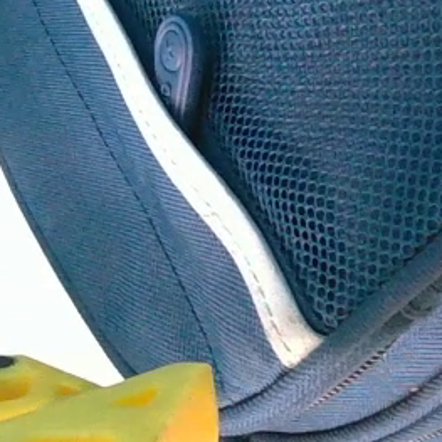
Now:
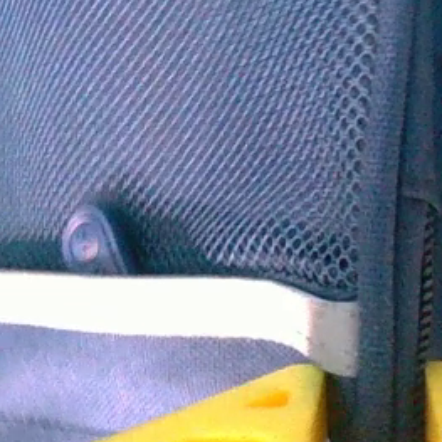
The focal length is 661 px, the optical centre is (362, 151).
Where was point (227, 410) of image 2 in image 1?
on the gripper
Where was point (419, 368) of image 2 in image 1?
on the gripper
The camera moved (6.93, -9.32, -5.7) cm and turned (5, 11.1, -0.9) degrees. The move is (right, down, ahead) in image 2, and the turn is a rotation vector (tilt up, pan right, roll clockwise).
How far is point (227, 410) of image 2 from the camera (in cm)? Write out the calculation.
Same point in image 1: it moves with the camera, so can't triangulate
Estimated depth ~ 7.5 cm
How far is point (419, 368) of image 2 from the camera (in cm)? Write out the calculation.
Same point in image 1: it moves with the camera, so can't triangulate
Estimated depth ~ 8.7 cm
